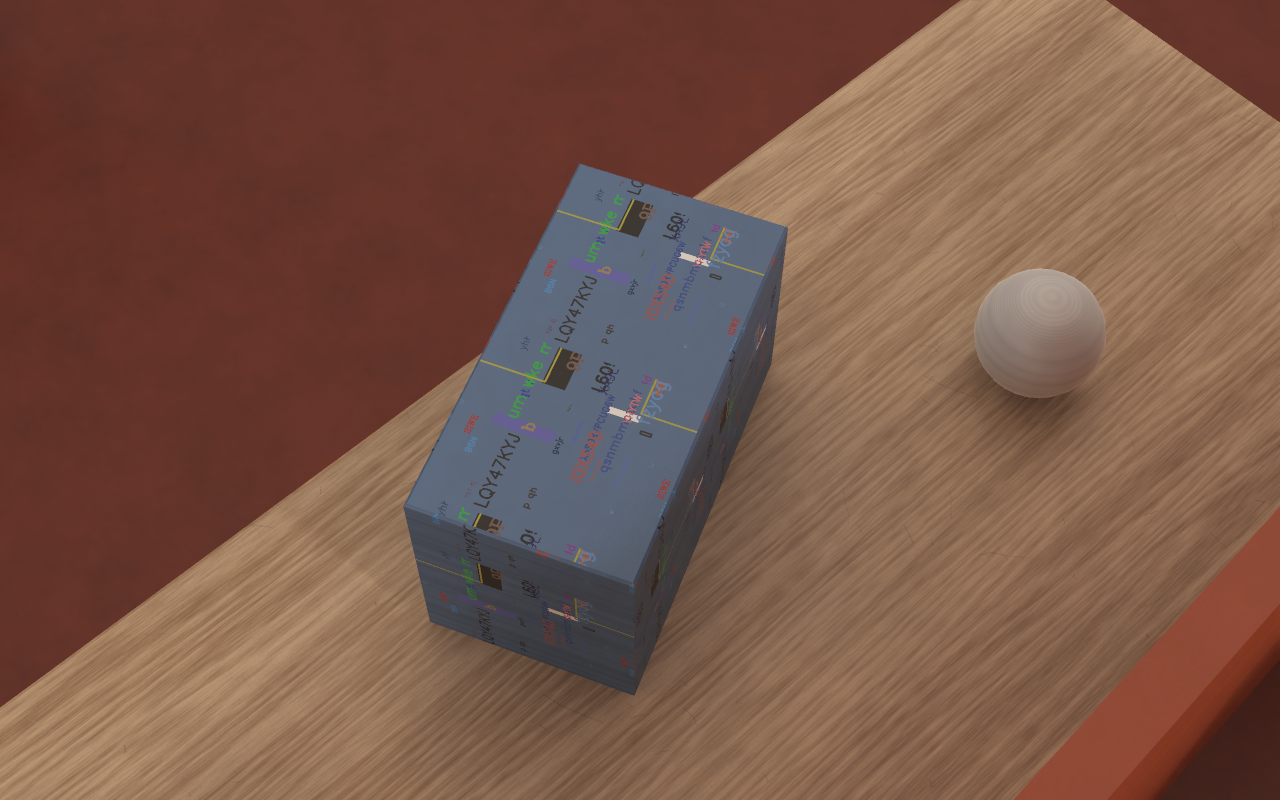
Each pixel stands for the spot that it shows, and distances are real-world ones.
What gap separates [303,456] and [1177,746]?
1.172 m

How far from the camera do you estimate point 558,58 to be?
1.680m

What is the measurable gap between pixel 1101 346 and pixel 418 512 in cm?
21.8

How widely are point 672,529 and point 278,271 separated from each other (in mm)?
1130

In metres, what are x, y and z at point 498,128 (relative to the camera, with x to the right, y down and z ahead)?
(-0.129, -0.248, 1.636)

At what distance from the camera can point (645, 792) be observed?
0.496 metres

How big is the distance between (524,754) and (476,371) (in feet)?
0.359

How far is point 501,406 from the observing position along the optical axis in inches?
18.71

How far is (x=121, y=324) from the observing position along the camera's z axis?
152.2cm

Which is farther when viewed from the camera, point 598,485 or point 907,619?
point 907,619

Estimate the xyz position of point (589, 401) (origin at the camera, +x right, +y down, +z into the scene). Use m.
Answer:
(-0.013, 0.000, 0.476)

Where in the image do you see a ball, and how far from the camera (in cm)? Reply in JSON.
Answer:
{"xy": [1040, 333], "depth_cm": 53.2}

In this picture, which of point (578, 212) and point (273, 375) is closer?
point (578, 212)

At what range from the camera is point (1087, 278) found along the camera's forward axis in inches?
23.11

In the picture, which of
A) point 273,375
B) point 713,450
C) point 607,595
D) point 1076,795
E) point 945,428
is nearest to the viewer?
point 1076,795

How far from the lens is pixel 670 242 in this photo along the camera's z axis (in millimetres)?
504

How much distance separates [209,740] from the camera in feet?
1.651

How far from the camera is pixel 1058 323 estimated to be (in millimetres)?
532
